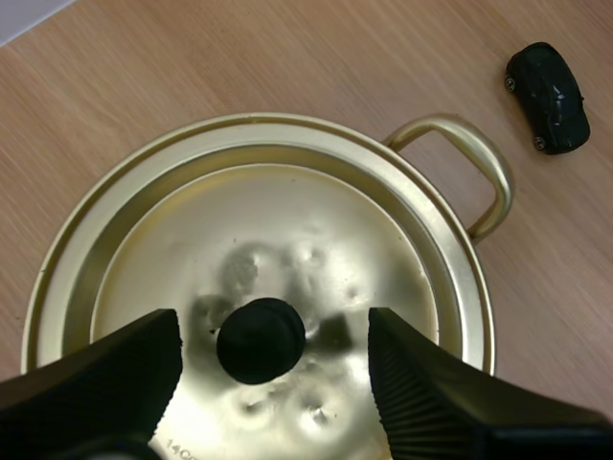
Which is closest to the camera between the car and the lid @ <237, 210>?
the lid
